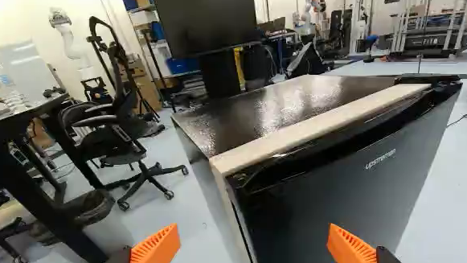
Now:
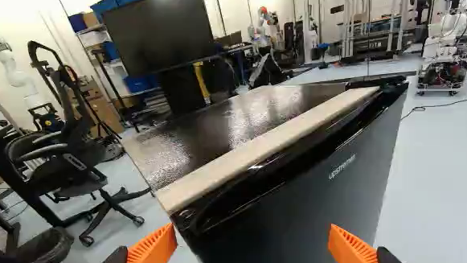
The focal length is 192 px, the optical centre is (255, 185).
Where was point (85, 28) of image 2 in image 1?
[136, 7]
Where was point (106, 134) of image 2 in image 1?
[146, 111]
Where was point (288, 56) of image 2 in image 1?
[332, 47]
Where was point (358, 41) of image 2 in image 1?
[411, 35]
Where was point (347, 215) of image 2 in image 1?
[376, 209]
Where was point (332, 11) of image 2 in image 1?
[386, 1]
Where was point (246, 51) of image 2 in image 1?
[287, 39]
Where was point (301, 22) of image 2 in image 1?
[350, 10]
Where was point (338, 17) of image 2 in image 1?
[393, 8]
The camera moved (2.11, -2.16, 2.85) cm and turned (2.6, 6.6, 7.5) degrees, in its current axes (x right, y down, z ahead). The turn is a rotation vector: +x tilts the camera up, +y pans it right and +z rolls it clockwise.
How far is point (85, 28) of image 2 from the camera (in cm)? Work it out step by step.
Same point in image 1: (136, 7)
Lens distortion: too large to triangulate
Estimated depth ≈ 275.8 cm
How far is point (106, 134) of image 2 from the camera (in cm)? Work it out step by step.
Same point in image 1: (146, 111)
Lens distortion: small
With the camera's turn undone = (146, 111) rotated by (-2.6, -6.6, -7.5) degrees = (108, 133)
Parallax in x = 108 − 106 = 2 px, too small to triangulate
Estimated depth ≈ 360.1 cm
